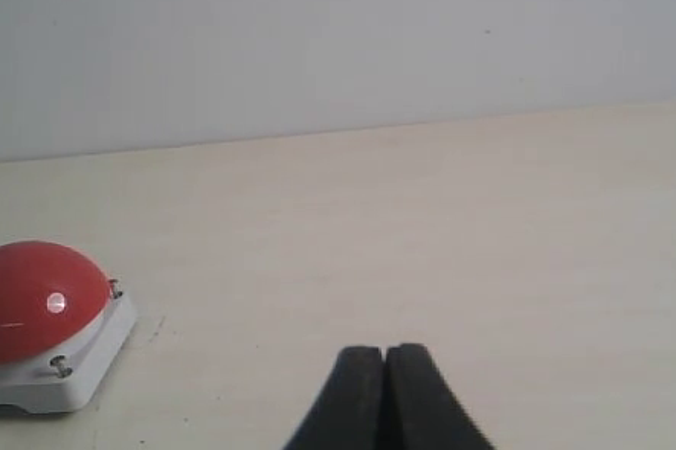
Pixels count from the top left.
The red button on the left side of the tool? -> yes
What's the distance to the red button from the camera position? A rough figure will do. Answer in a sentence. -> The red button sits about 39 cm away.
